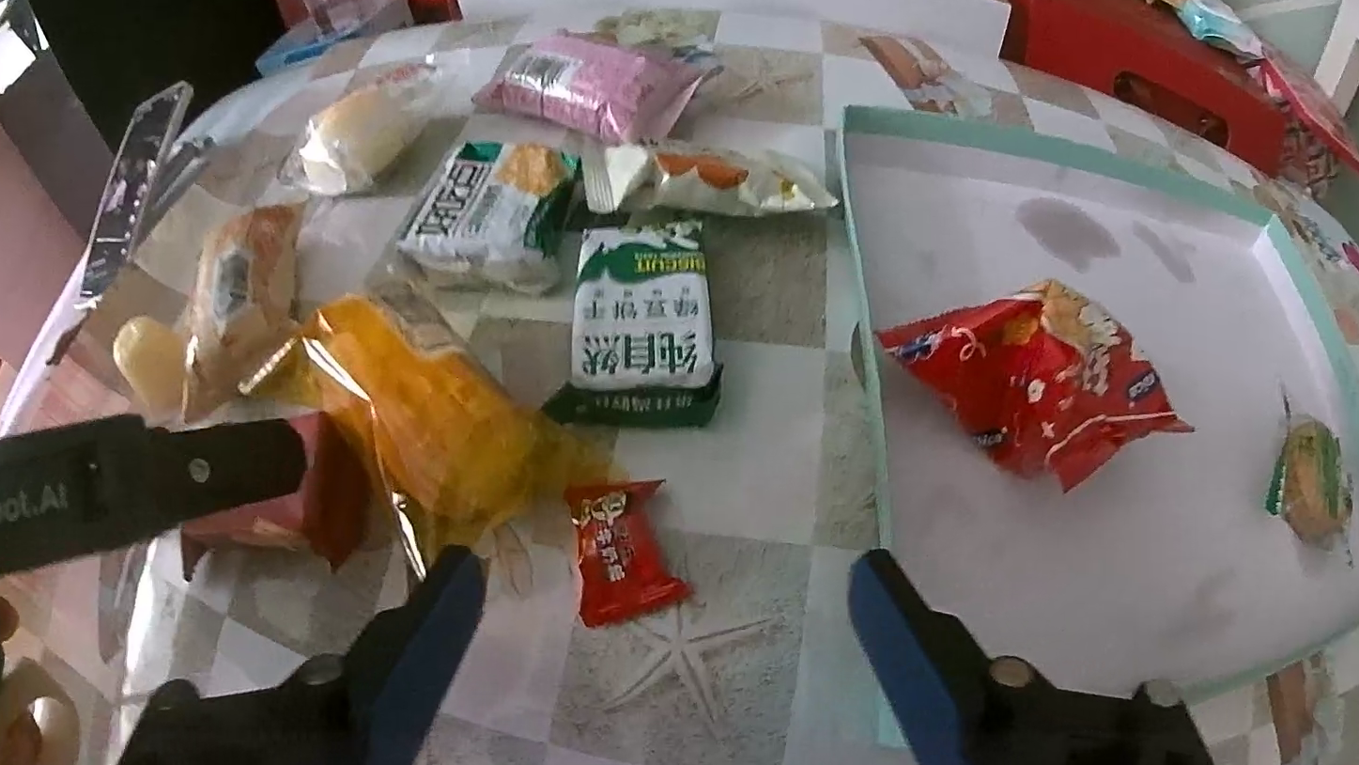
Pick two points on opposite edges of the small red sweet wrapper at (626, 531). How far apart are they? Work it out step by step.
True size ≈ 3.7 cm
Endpoints: (621, 483), (637, 618)
Size in the image = sqrt((637 - 621)^2 + (618 - 483)^2) = 136 px
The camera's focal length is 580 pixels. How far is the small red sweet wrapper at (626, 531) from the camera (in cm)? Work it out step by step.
Depth = focal length * true size / size in the image = 580 * 3.7 / 136 = 15.8 cm
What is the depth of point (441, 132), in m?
0.272
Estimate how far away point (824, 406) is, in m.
0.176
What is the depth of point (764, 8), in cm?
32.4
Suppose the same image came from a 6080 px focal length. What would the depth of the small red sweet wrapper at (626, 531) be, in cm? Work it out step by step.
Depth = focal length * true size / size in the image = 6080 * 3.7 / 136 = 165.4 cm
